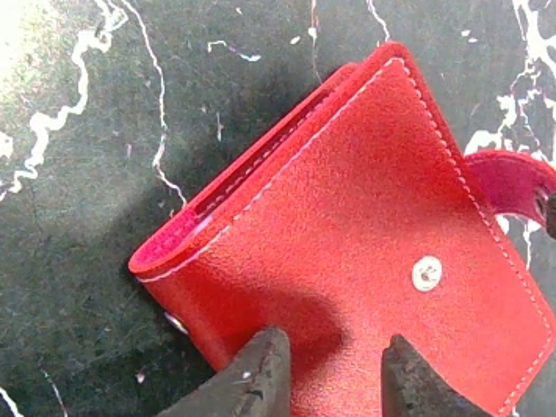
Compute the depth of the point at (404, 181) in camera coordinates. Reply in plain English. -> Roughly 6.2 inches from the viewpoint.
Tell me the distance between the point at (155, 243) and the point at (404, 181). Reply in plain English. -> I'd say 2.3 inches.
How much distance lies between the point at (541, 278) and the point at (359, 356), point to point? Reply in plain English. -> That's roughly 3.7 inches.
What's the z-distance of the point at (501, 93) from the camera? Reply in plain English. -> Approximately 8.0 inches.
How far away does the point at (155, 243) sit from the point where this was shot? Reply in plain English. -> The camera is 5.7 inches from the point at (155, 243).
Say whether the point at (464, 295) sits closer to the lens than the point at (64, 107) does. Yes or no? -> No
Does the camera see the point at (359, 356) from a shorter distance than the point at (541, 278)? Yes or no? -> Yes
